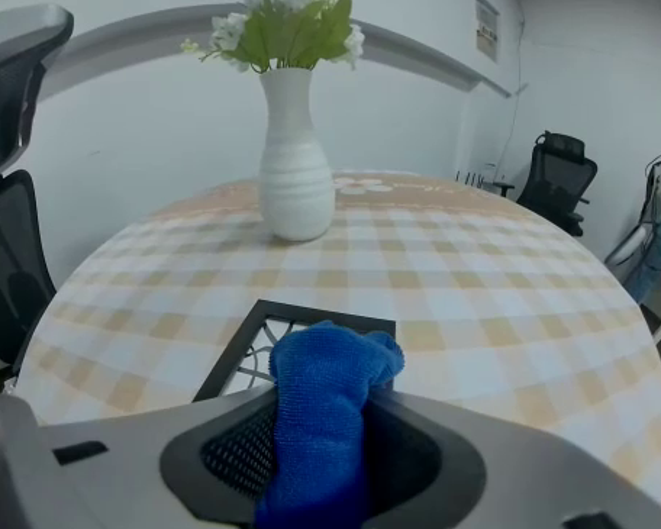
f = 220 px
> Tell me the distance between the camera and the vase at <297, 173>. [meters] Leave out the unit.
0.23
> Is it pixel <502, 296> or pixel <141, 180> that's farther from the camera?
pixel <141, 180>
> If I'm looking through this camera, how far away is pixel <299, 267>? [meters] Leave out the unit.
0.23
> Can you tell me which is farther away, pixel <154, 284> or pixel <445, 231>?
pixel <445, 231>
